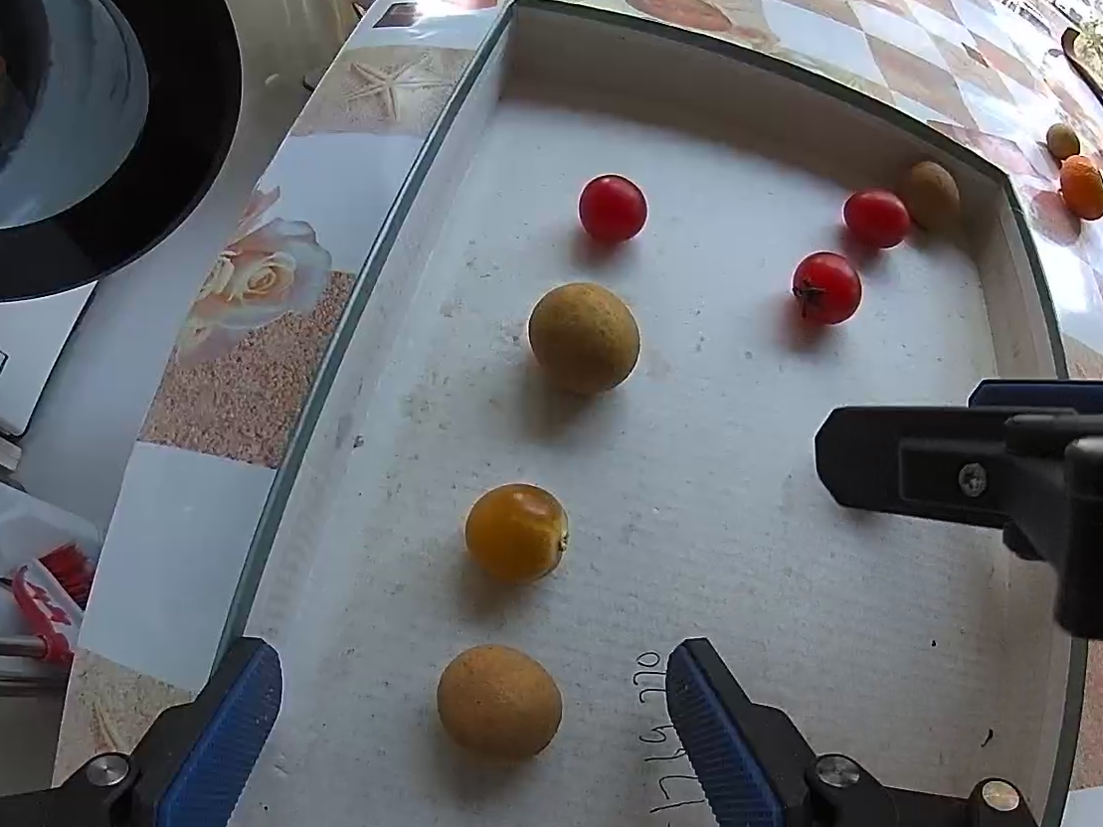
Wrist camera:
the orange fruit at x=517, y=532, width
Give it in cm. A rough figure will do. 2cm
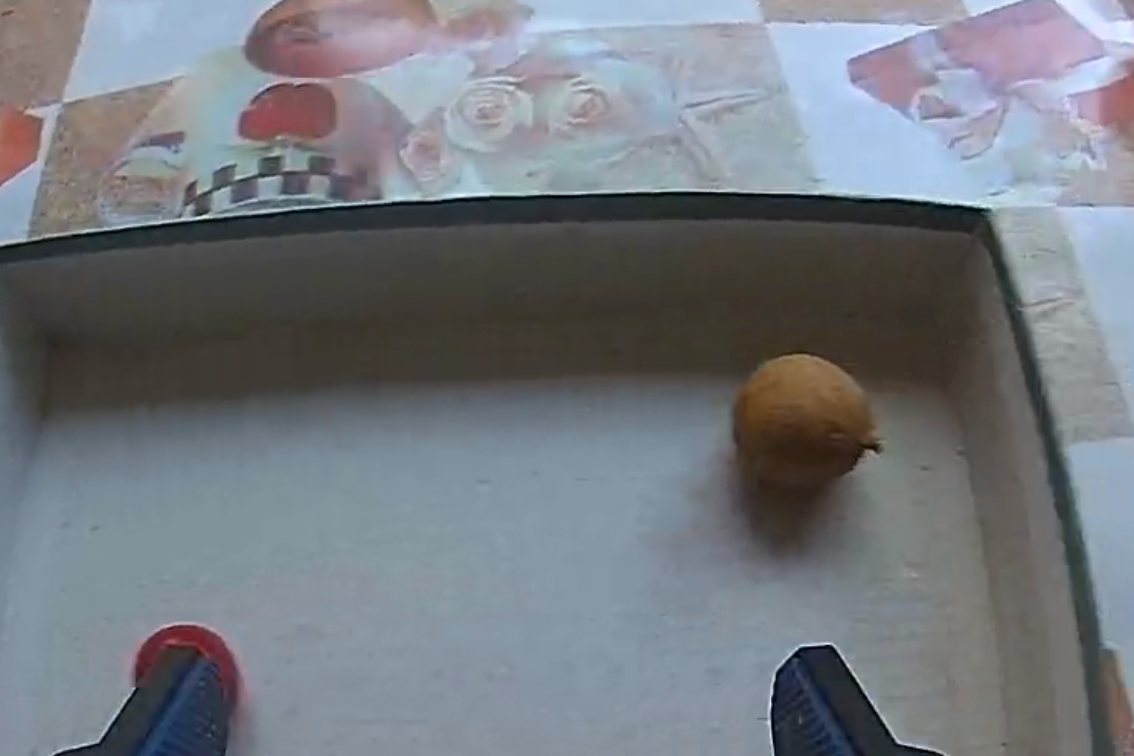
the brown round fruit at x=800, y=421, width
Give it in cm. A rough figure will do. 3cm
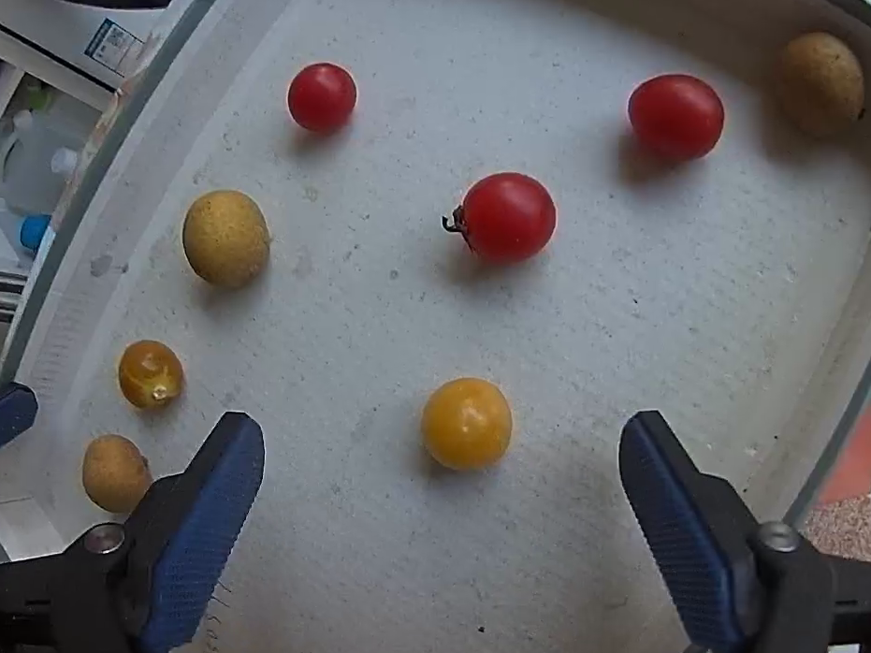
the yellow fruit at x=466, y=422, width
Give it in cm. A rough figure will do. 2cm
